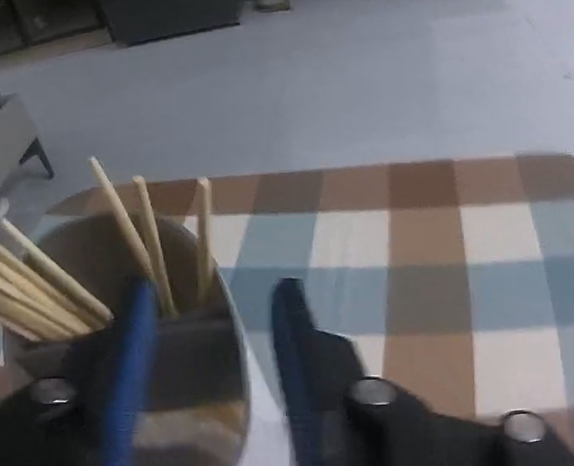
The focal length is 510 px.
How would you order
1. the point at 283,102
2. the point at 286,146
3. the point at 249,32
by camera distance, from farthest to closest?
the point at 249,32, the point at 283,102, the point at 286,146

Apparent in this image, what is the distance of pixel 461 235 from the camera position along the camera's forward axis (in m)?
0.407

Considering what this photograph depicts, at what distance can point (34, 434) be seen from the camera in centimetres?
7.1

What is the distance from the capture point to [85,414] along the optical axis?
0.077 m

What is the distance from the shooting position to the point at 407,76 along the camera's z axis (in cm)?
126.8

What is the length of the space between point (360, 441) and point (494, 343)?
0.294 metres

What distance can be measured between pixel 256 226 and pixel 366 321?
0.472ft

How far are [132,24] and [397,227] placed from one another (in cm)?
160.7

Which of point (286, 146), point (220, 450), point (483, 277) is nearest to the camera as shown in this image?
point (220, 450)

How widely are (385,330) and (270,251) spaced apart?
125 millimetres

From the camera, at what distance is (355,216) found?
1.460 ft

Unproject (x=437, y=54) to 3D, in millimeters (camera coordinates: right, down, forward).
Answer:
(432, -480, 1325)

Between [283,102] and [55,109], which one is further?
[55,109]

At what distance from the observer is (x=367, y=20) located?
155.6 cm

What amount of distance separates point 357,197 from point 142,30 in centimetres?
154.9

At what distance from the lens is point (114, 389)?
84 millimetres

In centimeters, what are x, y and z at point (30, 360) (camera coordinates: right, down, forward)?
(-11.4, 6.2, 20.8)

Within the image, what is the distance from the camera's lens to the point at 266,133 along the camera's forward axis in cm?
119.0

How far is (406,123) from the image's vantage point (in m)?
1.119

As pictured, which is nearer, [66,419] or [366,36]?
[66,419]

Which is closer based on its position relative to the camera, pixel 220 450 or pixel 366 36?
pixel 220 450

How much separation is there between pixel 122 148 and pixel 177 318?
3.736ft

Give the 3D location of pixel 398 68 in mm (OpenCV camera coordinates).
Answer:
(307, -428, 1299)
